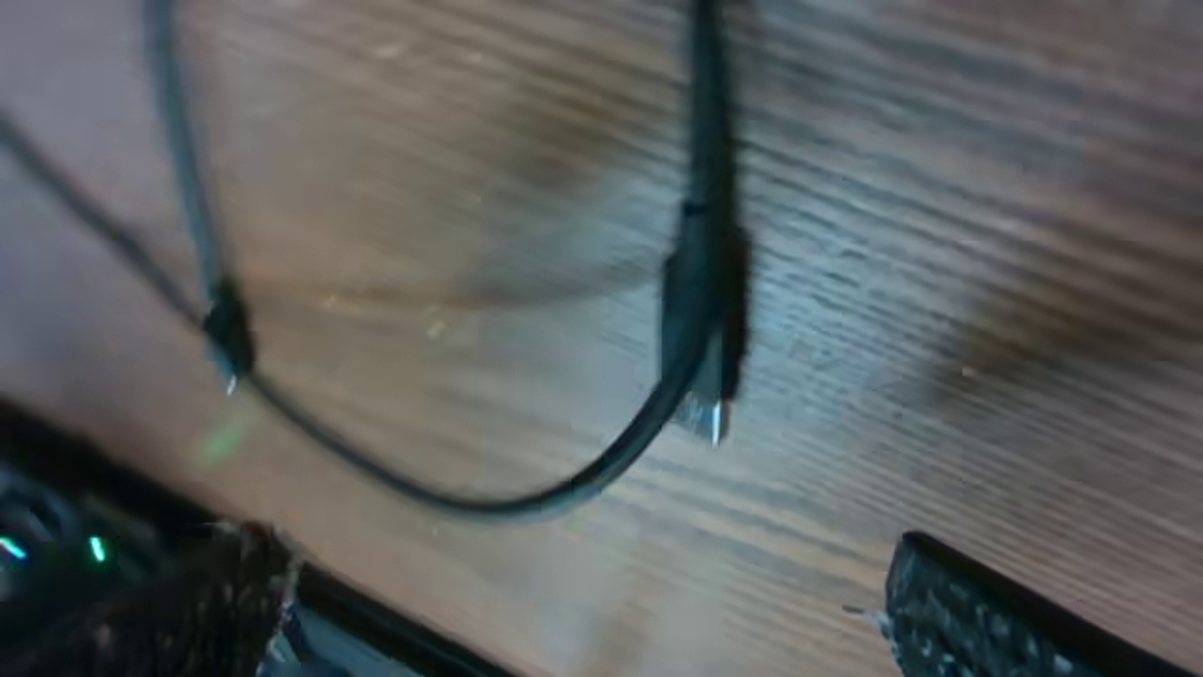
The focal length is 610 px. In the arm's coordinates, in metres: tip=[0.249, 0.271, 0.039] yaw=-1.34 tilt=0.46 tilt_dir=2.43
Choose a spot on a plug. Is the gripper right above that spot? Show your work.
Plug: at (705, 309)
Spot straight below the gripper: (672, 386)
Offset right in the image ~ 0.005 m
Offset up in the image ~ 0.021 m
Image right, in the arm's axes = (cos(yaw), sin(yaw)) = (cos(-1.34), sin(-1.34)) = (0.229, -0.973)
Image up, in the arm's axes = (-sin(yaw), cos(yaw)) = (0.973, 0.229)
Move = offset right * image right + offset up * image up = 0.005 * (0.229, -0.973) + 0.021 * (0.973, 0.229) = (0.022, 0.000) m
Goal = tip + move = (0.249, 0.271) + (0.022, 0.000) = (0.271, 0.271) m
Length of the move = sqrt(0.022**2 + 0.000**2) = 0.022 m
Lined up (within 0.02 m)? 0.022 >= 0.02, so no
